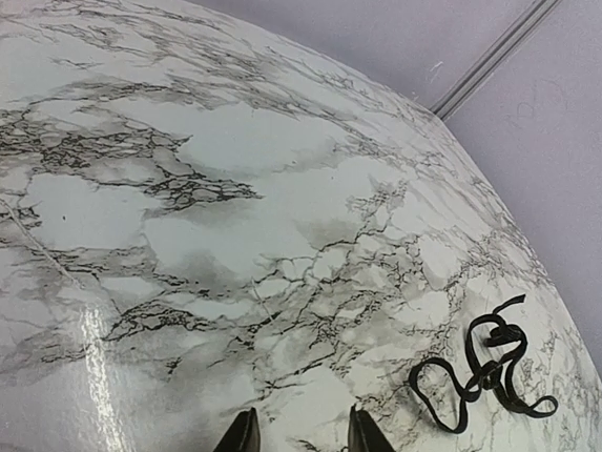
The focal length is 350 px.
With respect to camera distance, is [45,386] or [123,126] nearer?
[45,386]

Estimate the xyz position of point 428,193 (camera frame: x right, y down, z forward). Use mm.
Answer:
(136, -35, 363)

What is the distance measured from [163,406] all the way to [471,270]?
29.6 cm

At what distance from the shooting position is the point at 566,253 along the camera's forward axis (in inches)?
20.82

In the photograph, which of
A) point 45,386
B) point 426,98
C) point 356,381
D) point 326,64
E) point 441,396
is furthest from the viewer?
point 426,98

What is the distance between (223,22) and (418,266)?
0.34 metres

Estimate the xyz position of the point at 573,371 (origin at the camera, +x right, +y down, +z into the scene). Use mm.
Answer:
(360, 186, 344)

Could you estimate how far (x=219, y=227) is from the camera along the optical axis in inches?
6.81

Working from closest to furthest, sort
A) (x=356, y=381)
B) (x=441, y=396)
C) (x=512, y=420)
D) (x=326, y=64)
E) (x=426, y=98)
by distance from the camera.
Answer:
(x=356, y=381)
(x=441, y=396)
(x=512, y=420)
(x=326, y=64)
(x=426, y=98)

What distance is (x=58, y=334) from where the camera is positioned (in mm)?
99

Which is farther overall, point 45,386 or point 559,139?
point 559,139

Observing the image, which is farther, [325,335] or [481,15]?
[481,15]

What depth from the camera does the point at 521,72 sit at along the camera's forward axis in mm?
606

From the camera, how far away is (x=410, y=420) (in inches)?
6.31

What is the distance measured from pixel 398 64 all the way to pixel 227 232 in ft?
1.86

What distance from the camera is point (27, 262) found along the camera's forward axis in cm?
10.6

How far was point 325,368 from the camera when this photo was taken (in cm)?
15.5

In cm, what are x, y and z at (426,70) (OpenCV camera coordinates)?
(24.8, -31.1, 63.4)

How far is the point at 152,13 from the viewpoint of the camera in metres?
0.29

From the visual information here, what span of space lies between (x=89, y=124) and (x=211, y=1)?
0.33m

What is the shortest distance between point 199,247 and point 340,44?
0.49m

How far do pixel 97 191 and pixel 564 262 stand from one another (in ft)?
2.31

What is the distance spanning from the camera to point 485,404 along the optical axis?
20.3 centimetres
